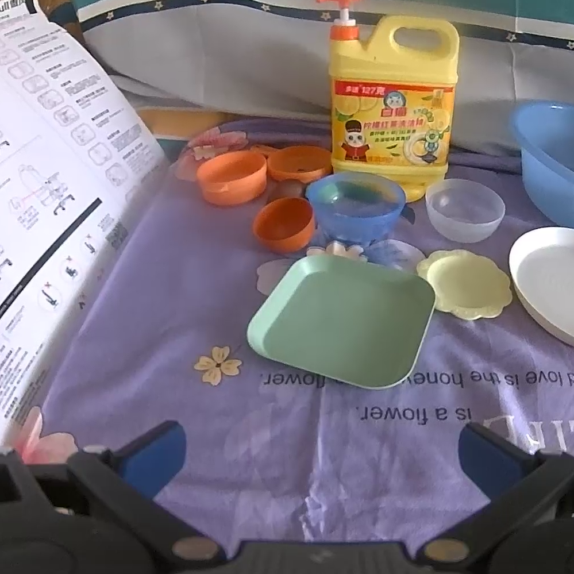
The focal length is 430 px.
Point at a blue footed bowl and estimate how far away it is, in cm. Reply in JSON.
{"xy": [354, 205], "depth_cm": 50.4}
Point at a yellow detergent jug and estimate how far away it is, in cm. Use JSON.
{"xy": [393, 102], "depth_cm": 44.2}
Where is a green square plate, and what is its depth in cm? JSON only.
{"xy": [345, 320], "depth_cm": 38.3}
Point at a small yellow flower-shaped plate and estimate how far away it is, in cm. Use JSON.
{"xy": [465, 282], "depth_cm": 40.8}
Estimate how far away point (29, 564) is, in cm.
4.7
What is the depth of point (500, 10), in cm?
43.4
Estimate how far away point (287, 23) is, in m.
0.52
